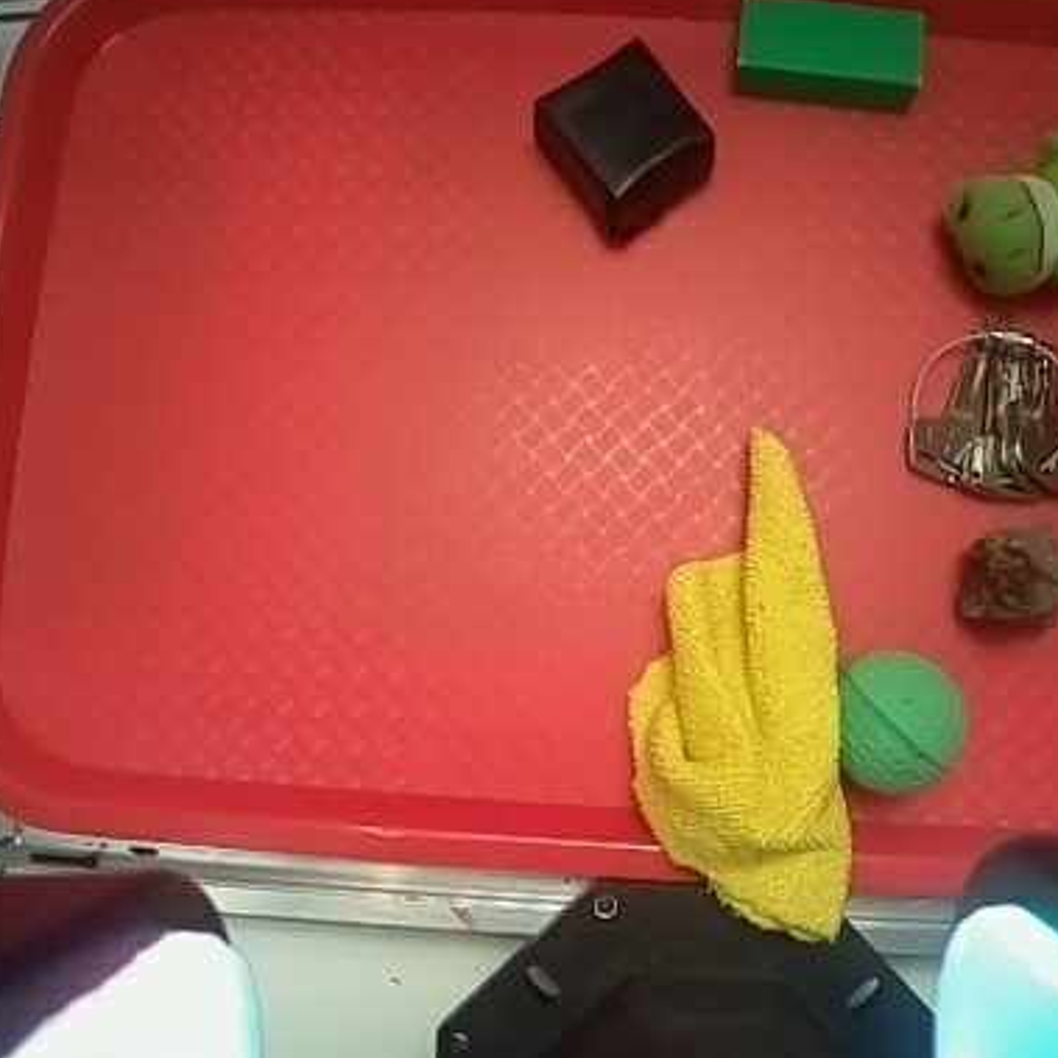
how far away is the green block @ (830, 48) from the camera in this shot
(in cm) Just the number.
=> 31.9
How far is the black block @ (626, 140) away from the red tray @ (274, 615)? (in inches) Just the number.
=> 8.0
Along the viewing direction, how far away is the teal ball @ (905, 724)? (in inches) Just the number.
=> 11.0
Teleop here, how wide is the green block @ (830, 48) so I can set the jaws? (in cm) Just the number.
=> 3.6
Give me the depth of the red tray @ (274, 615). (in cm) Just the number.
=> 31.7
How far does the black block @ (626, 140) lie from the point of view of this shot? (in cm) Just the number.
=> 31.0
